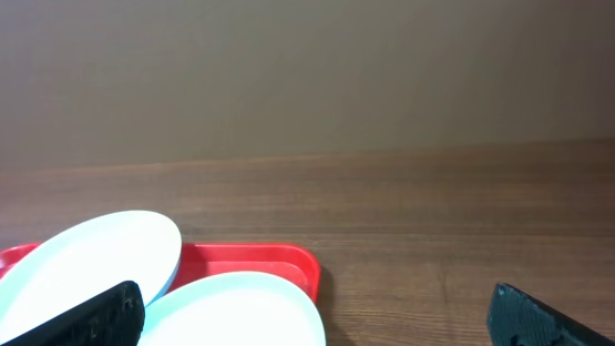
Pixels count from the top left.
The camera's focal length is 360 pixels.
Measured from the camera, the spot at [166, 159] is 69.5 centimeters away.
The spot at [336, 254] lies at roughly 39.5 centimeters from the camera.
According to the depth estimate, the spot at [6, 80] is 66.4 centimeters from the camera.
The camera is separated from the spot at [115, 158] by 71.0 centimeters.
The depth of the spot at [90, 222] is 43.3 centimeters.
